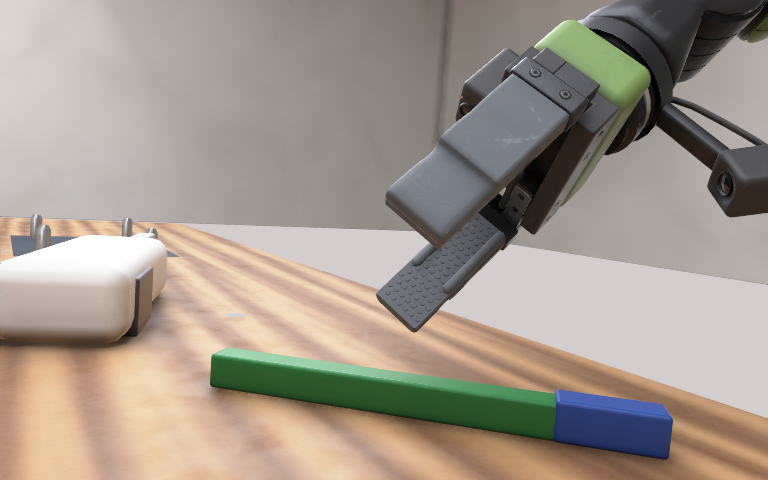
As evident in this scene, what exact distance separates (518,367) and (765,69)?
154.1 centimetres

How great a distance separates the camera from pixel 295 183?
2.374 metres

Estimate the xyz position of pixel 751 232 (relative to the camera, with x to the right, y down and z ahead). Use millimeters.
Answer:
(949, -19, 1575)

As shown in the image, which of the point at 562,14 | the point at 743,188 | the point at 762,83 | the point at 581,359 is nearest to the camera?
the point at 743,188

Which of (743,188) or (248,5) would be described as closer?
(743,188)

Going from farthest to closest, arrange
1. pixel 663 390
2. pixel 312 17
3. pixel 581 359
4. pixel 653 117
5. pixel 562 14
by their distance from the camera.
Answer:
pixel 312 17
pixel 562 14
pixel 581 359
pixel 663 390
pixel 653 117

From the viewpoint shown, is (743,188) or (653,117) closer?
(743,188)

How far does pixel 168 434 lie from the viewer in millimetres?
258

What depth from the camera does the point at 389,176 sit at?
8.530 feet

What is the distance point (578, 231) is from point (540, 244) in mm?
175

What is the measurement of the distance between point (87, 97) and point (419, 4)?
4.531ft

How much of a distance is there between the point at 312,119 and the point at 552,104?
2.214 m

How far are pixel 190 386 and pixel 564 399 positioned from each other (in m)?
0.189

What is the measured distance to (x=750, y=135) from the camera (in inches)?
11.58

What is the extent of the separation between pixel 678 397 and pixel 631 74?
0.205 m

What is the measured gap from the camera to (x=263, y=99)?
2271mm

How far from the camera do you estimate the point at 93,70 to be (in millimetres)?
1962

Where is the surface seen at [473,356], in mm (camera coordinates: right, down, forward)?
(62, 81, 423)

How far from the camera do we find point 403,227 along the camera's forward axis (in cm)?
266.6

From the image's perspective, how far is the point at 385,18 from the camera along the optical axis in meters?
2.509

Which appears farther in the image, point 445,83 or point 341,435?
point 445,83

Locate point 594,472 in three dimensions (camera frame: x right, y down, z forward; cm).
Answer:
(8.7, 9.6, 25.2)

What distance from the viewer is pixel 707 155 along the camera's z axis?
0.290 meters
